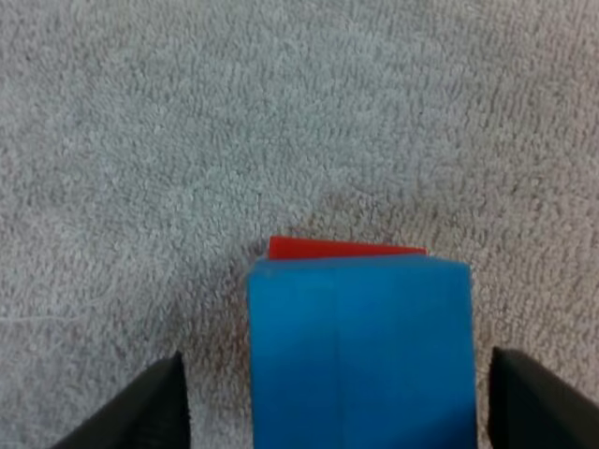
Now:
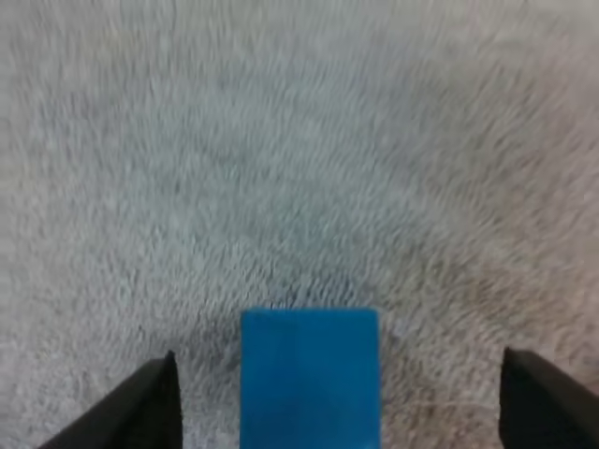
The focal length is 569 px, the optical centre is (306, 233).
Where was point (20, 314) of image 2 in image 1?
out of view
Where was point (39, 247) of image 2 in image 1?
out of view
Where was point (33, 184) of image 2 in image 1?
out of view
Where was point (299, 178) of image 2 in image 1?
out of view
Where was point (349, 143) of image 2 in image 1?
out of view
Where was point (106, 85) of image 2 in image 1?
out of view
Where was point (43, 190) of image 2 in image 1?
out of view
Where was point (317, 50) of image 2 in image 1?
out of view
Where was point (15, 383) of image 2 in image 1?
out of view
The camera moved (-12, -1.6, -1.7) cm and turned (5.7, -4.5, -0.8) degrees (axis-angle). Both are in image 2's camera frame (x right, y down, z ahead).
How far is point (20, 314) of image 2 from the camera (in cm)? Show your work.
Same point in image 1: out of view, so can't triangulate
Depth ≈ 20.3 cm
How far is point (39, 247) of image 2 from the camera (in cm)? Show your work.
Same point in image 1: out of view, so can't triangulate
Depth ≈ 20.5 cm
